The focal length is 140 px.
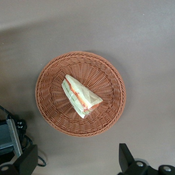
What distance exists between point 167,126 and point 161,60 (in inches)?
10.17

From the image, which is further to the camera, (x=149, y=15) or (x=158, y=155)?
(x=158, y=155)

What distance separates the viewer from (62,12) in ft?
1.472

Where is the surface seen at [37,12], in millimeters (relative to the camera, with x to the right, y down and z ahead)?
(-154, -233, 454)

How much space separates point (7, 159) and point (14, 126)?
0.176 meters

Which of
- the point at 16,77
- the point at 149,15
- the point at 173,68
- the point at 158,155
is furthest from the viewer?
the point at 158,155

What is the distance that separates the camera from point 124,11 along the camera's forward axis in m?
0.434

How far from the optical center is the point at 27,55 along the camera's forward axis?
49.3 centimetres

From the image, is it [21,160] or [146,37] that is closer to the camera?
[21,160]

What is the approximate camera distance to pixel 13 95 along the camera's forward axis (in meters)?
0.535

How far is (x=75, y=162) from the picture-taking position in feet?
1.969

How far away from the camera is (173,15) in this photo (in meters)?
0.424

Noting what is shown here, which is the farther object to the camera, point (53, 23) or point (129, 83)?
point (129, 83)

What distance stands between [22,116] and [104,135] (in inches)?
12.72

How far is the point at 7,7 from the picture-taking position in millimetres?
458

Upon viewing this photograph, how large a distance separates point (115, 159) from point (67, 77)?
40.0 centimetres

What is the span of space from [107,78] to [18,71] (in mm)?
310

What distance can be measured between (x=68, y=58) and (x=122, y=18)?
213mm

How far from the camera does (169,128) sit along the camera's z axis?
1.735 ft

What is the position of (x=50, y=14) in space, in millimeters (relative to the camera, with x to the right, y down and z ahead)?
(-113, -228, 453)

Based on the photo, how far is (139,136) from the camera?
0.547 m

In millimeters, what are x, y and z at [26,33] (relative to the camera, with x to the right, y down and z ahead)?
(-196, -174, 474)

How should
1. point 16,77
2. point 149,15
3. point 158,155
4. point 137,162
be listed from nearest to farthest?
point 137,162 → point 149,15 → point 16,77 → point 158,155
